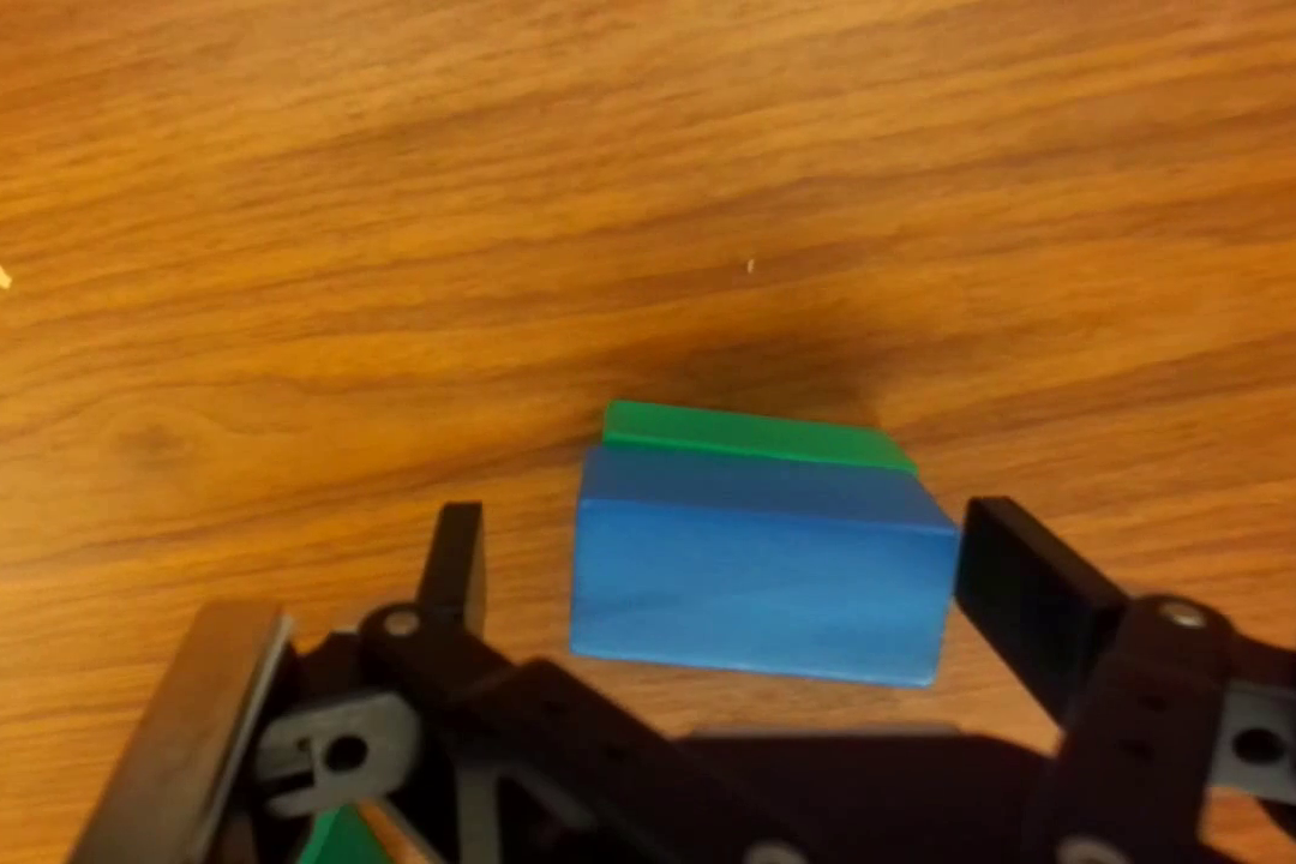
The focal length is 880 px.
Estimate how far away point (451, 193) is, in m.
0.192
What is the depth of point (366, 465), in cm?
20.9
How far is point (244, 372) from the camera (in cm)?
20.6
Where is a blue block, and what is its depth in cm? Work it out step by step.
Location: (765, 588)
Opposite edges: (576, 547), (952, 582)
Span in pixels = sqrt((952 - 576)^2 + (582 - 547)^2) = 378 px
Real span: about 6.4 cm
Depth = focal length * real span / span in pixels = 880 * 6.4 / 378 = 14.9 cm
